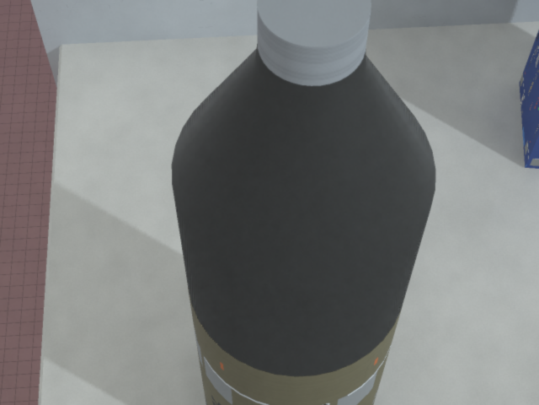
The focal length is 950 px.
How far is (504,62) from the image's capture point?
2.096ft

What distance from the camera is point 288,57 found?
9.77 inches

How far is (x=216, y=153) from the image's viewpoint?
289 mm

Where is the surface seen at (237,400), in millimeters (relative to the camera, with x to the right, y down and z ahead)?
(-14, 84, 406)

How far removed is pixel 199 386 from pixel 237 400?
120 mm

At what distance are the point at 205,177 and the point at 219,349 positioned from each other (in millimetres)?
99

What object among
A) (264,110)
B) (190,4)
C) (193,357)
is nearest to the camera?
(264,110)

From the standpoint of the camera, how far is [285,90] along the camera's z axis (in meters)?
0.260

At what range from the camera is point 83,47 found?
643mm

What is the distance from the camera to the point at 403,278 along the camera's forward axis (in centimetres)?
32.9

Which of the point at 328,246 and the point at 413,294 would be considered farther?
the point at 413,294

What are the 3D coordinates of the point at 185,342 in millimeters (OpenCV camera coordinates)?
(-47, 78, 534)

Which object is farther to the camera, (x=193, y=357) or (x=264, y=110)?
(x=193, y=357)

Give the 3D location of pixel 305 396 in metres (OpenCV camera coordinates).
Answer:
(0.014, 0.077, 0.380)

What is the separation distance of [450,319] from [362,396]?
145 millimetres

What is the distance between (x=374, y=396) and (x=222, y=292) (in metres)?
0.157

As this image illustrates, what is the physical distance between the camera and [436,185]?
1.930 ft

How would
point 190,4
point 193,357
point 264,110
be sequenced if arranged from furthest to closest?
point 190,4 → point 193,357 → point 264,110

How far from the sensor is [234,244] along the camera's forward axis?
293 mm

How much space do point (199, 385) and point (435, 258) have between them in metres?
0.157

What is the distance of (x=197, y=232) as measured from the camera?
0.302 m

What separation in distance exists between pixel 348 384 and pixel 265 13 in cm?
18.4
